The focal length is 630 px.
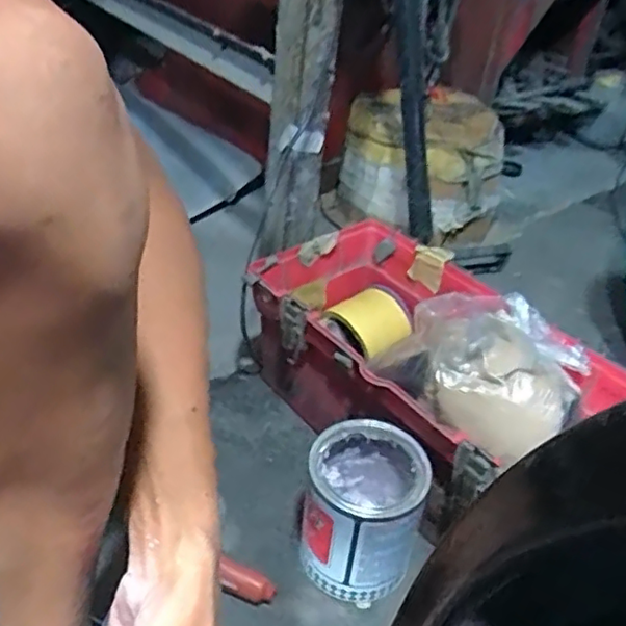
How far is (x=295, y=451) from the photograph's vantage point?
71.3cm

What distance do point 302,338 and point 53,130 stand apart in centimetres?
48.7

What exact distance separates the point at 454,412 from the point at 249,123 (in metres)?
0.822

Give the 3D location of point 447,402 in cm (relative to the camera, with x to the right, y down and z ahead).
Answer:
(11.6, 7.7, 54.4)

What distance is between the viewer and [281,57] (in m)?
0.730

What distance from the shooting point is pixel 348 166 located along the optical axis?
1.172 metres

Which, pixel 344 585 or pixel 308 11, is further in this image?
pixel 308 11

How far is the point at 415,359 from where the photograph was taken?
599 millimetres

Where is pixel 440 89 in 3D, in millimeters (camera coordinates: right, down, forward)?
(254, -445, 1264)

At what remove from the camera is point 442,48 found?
3.868 feet

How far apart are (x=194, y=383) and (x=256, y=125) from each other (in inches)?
35.49

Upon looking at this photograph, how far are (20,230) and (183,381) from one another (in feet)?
0.611

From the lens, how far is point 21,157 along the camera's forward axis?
189 millimetres

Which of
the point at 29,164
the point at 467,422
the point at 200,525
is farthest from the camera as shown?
the point at 467,422

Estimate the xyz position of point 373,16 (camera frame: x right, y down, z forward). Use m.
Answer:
(0.105, -0.514, 1.097)

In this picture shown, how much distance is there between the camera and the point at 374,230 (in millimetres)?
817

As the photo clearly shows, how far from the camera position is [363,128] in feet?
3.622

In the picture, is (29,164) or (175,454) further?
(175,454)

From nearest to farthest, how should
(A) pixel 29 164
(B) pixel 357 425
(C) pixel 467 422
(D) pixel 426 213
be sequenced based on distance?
1. (A) pixel 29 164
2. (C) pixel 467 422
3. (B) pixel 357 425
4. (D) pixel 426 213

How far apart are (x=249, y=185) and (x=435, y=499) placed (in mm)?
803

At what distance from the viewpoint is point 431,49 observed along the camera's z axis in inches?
46.76

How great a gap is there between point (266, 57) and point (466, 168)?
0.408 meters

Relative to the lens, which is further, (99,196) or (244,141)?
(244,141)
